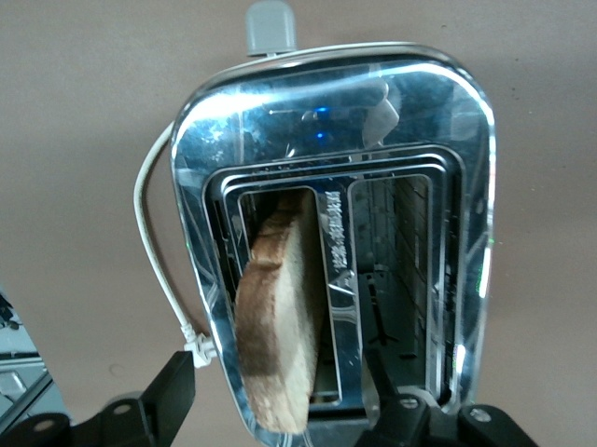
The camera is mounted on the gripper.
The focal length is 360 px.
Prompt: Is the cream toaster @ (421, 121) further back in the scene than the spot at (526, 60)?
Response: nope

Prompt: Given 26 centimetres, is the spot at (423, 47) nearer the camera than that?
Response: yep

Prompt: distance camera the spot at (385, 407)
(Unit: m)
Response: 0.109 metres

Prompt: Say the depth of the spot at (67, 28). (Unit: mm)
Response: 307 millimetres

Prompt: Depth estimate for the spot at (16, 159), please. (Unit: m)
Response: 0.353 metres

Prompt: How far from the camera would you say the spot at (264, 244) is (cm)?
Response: 18.0 centimetres

